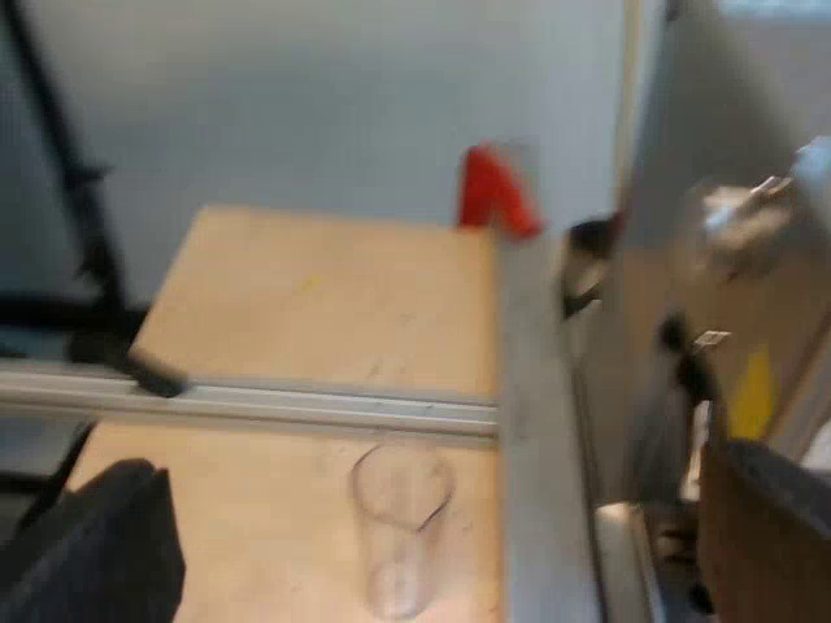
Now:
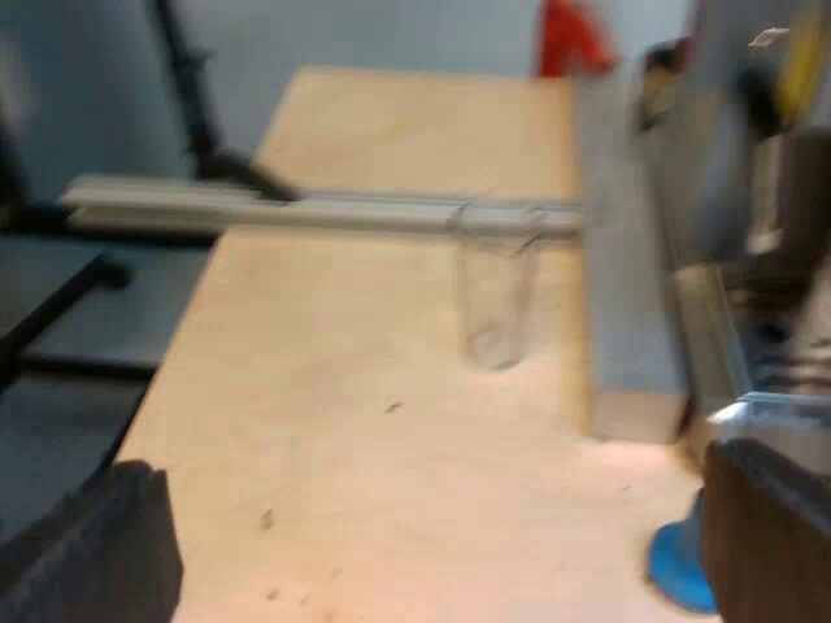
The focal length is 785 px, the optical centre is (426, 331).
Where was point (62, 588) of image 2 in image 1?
on the gripper
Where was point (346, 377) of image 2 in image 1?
out of view
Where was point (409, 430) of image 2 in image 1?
out of view
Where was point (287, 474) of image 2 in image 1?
out of view
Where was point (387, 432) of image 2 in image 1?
out of view
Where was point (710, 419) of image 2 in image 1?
out of view
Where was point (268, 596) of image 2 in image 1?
out of view
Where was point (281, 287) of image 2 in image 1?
hidden
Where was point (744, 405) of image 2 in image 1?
out of view
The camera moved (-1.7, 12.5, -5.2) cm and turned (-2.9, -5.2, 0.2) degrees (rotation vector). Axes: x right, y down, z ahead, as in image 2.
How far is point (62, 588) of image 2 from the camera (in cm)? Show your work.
Match in image 1: it moves with the camera, so can't triangulate
Depth by eye ~ 8.7 cm
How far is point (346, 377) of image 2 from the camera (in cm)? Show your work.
Match in image 1: out of view, so can't triangulate
Depth by eye ~ 52.7 cm
